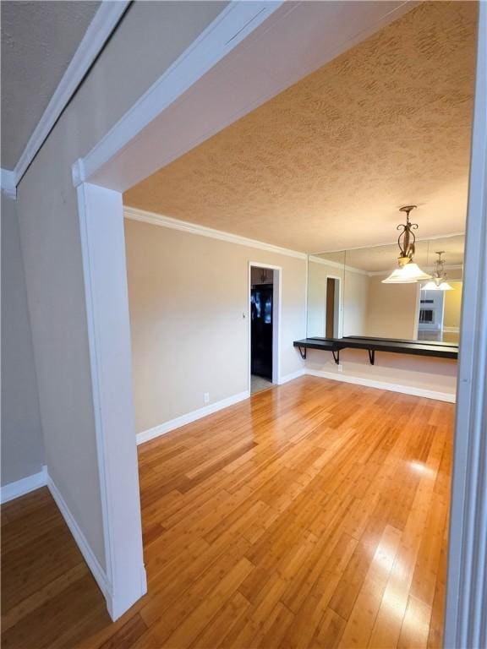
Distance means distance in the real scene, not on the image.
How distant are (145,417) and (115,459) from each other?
5.63 ft

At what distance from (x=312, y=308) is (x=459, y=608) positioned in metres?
5.04

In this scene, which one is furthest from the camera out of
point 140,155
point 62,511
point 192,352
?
point 192,352

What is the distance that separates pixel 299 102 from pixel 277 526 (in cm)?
246

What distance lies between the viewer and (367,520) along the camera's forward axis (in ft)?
6.06

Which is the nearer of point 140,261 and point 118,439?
point 118,439

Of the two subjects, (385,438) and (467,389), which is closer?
(467,389)

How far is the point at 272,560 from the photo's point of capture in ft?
5.11

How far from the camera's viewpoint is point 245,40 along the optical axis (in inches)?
21.1

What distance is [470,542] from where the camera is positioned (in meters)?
0.41

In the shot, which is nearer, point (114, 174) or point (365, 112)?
point (114, 174)

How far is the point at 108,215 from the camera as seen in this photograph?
117cm

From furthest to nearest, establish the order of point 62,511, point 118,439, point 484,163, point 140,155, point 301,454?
point 301,454 → point 62,511 → point 118,439 → point 140,155 → point 484,163

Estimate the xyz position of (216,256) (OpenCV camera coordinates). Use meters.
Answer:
(-0.36, -0.89, 3.47)

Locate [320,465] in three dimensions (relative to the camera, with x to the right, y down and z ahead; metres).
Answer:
(0.70, 1.28, 2.43)

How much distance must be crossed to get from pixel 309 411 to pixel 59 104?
3.64 metres

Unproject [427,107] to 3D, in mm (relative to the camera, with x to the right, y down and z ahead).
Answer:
(891, -1051, 1293)

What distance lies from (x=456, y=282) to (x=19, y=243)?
4769 mm

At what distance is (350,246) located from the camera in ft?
14.1

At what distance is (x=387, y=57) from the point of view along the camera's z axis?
1.03 meters

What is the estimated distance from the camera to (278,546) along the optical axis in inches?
64.9

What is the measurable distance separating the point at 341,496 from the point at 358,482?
252mm

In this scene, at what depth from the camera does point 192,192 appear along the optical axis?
2225mm
